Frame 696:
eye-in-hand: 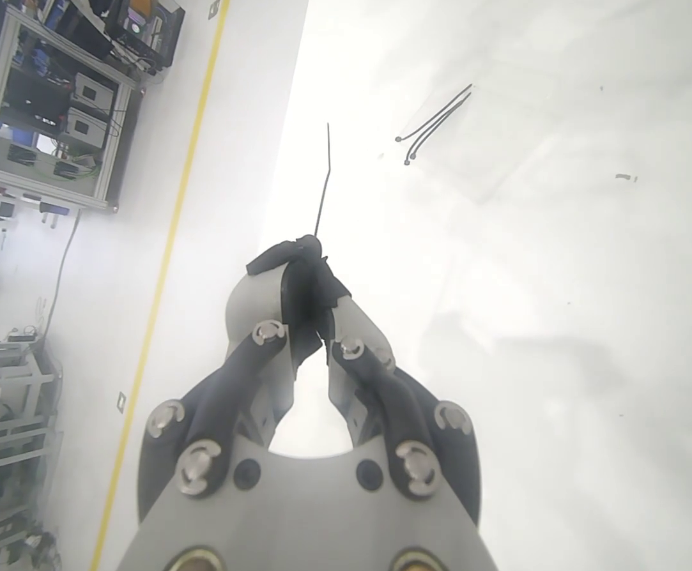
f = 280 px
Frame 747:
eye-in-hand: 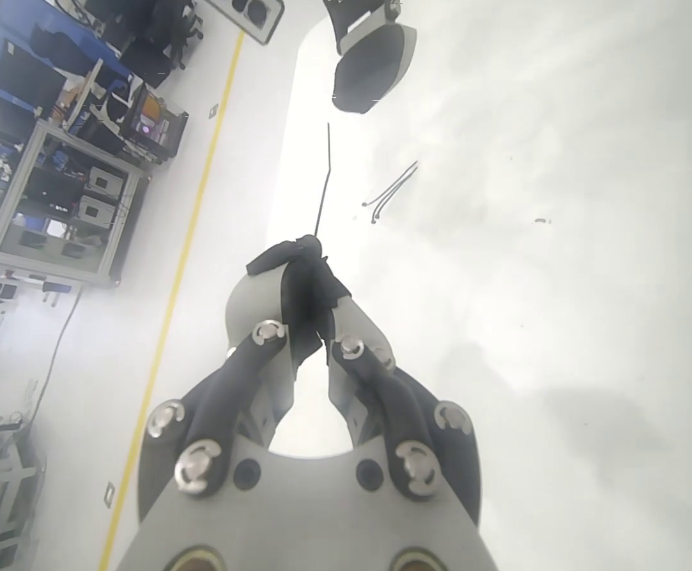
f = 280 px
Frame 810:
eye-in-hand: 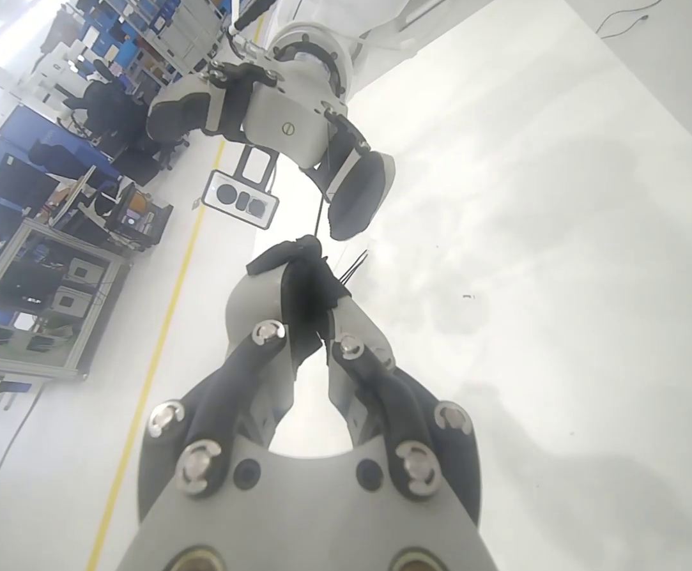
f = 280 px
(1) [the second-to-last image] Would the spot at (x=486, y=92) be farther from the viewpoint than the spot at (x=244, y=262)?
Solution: no
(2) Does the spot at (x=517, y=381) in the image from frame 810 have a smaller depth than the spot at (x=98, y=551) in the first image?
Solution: yes
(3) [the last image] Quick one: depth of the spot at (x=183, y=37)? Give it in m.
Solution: 4.01 m
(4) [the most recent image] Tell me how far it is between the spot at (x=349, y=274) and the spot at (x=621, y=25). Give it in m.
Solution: 1.53 m
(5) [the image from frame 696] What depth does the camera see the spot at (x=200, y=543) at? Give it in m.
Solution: 0.05 m
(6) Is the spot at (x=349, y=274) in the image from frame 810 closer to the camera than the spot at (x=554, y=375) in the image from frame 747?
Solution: no
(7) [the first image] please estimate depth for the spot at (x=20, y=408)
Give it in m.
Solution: 2.51 m
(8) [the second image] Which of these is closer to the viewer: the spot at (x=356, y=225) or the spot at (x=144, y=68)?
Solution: the spot at (x=356, y=225)
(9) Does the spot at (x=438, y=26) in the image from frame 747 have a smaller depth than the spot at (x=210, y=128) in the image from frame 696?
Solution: yes
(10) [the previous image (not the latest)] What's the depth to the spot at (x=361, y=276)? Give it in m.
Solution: 0.38 m
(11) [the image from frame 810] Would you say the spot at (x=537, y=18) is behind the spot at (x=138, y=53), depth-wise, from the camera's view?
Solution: no
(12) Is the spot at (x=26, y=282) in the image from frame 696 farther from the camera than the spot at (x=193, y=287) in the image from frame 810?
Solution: yes
